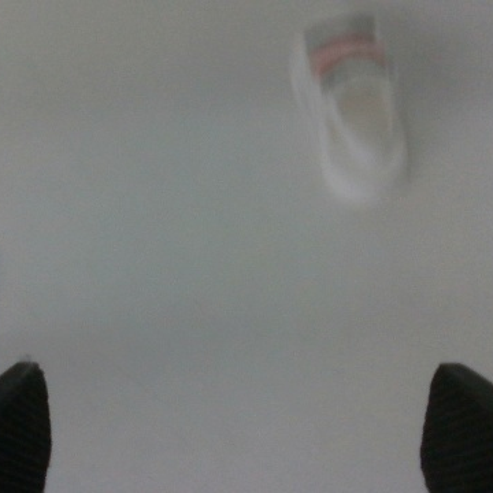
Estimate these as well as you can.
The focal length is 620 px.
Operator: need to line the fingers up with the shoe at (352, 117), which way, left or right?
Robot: right
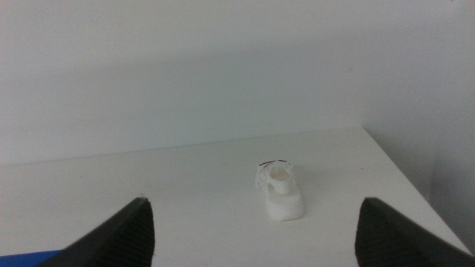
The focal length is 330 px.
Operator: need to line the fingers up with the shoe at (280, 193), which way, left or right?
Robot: right
